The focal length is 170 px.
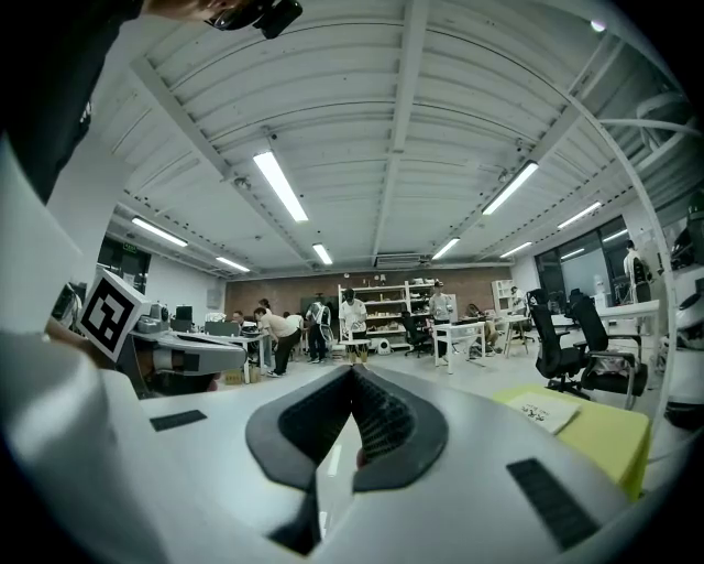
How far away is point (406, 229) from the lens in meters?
3.554

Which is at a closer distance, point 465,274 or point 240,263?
point 240,263

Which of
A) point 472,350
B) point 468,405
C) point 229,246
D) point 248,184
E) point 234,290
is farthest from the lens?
point 234,290

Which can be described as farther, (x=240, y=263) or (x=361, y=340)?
(x=240, y=263)

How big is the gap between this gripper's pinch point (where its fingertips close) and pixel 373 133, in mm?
2137

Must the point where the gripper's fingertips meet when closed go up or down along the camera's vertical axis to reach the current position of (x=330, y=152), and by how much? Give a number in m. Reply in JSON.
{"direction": "up", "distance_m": 1.593}

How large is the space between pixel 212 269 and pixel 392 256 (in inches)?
216.57

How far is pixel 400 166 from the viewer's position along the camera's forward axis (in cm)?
189.7

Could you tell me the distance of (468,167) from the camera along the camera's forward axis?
149.6cm

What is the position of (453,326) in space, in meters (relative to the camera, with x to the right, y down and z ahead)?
(1.627, 0.692, 2.432)

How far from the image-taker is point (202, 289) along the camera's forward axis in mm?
4163

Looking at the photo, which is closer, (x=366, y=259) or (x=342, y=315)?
(x=342, y=315)

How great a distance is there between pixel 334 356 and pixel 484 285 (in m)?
5.286

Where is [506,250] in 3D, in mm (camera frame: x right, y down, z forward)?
(4685, -1025, 3998)

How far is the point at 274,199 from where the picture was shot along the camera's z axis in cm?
231.9

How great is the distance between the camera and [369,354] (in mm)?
4255

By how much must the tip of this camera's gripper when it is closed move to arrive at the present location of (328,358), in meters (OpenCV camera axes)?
(-0.597, 1.724, 3.650)

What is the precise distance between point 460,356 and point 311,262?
4.533 metres

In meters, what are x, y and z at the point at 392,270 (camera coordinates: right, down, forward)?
(1.180, -0.416, 5.017)

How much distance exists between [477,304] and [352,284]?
4206mm

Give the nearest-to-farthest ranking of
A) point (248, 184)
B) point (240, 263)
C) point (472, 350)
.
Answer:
point (248, 184) < point (472, 350) < point (240, 263)

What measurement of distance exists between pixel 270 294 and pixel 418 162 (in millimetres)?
4984

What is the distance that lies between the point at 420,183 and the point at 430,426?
281.5 cm

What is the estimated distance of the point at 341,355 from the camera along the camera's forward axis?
154.18 inches

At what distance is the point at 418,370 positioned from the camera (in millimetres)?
2729

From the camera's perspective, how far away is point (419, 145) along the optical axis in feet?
5.097

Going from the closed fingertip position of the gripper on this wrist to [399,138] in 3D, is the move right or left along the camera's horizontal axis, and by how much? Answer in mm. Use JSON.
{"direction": "right", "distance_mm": 455}
